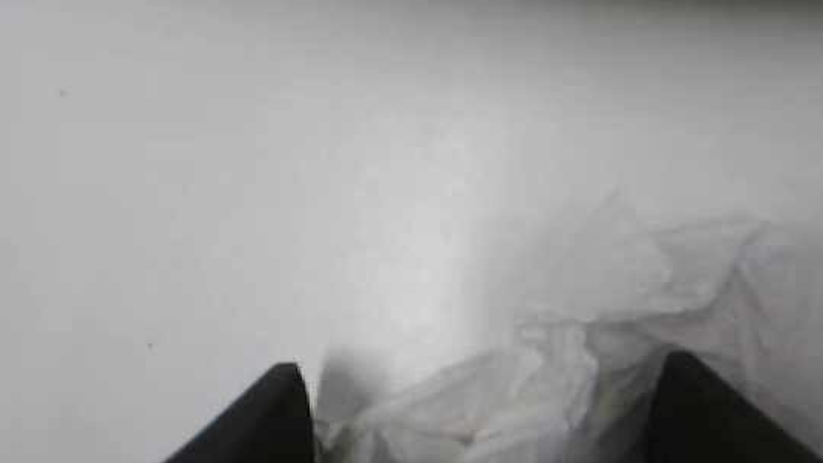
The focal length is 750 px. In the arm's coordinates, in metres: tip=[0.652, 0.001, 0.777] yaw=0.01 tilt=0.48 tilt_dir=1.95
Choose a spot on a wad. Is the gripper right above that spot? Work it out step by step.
Wad: pixel (520, 419)
Spot straight below the gripper: (485, 424)
Offset right in the image ~ 0.007 m
Offset up in the image ~ 0.002 m
Image right, in the arm's axes = (cos(yaw), sin(yaw)) = (cos(0.01), sin(0.01)) = (1.000, 0.010)
Image up, in the arm's axes = (-sin(yaw), cos(yaw)) = (-0.010, 1.000)
Move = offset right * image right + offset up * image up = 0.007 * (1.000, 0.010) + 0.002 * (-0.010, 1.000) = (0.007, 0.002) m
New position = tip + move = (0.652, 0.001) + (0.007, 0.002) = (0.659, 0.003) m
Length of the move = sqrt(0.007**2 + 0.002**2) = 0.007 m
Lined up (within 0.02 m)? 0.007 < 0.02, so yes
